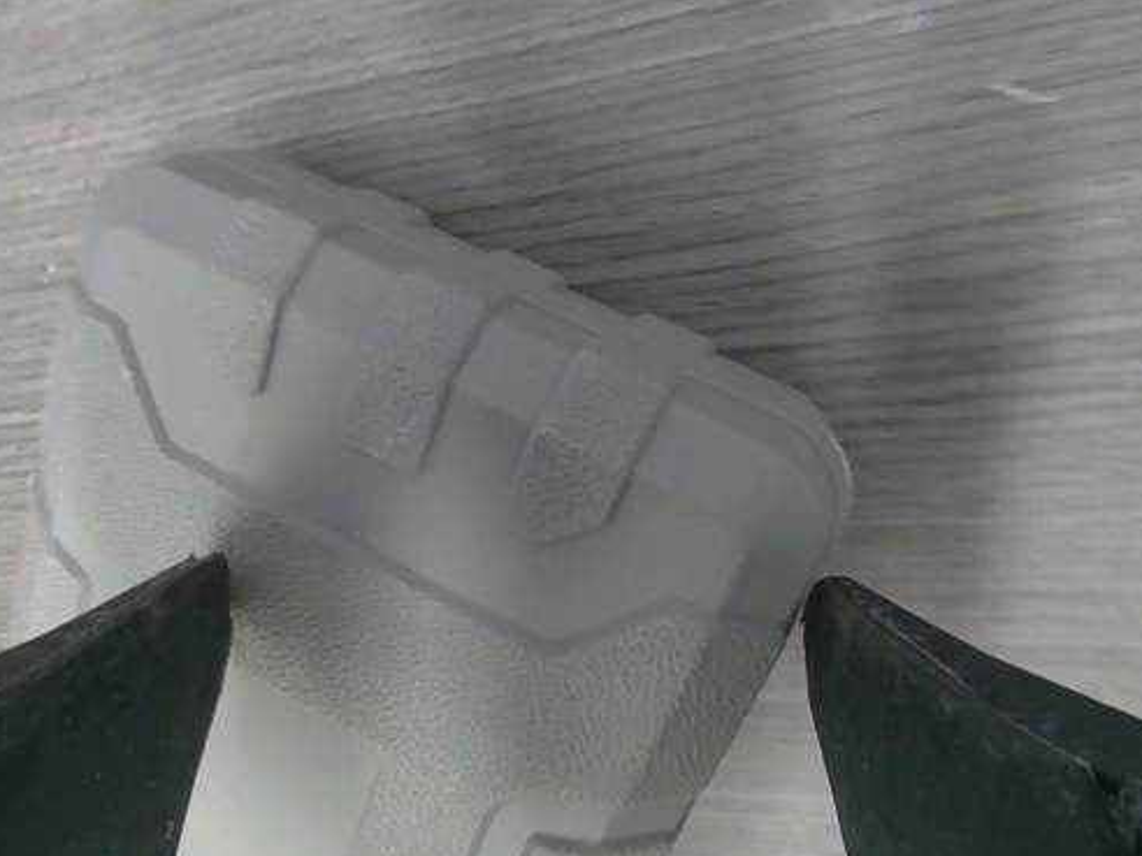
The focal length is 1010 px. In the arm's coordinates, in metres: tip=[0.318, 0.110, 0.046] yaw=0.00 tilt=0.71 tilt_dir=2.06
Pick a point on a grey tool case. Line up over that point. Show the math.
Grey tool case: at (516, 499)
Spot straight below the gripper: (511, 592)
Gap right in the picture ≈ 0.005 m
Gap up in the picture ≈ 0.018 m
Picture right, in the arm's axes = (cos(yaw), sin(yaw)) = (cos(0.00), sin(0.00)) = (1.000, 0.000)
Picture up, in the arm's axes = (-sin(yaw), cos(yaw)) = (0.000, 1.000)
Move = gap right × picture right + gap up × picture up = 0.005 × (1.000, 0.000) + 0.018 × (0.000, 1.000) = (0.005, 0.018) m
Goal = tip + move = (0.318, 0.110) + (0.005, 0.018) = (0.323, 0.128) m
Distance to move = √(0.005² + 0.018²) = 0.019 m
Lined up before the move (within 0.02 m)? 0.019 < 0.02, so yes
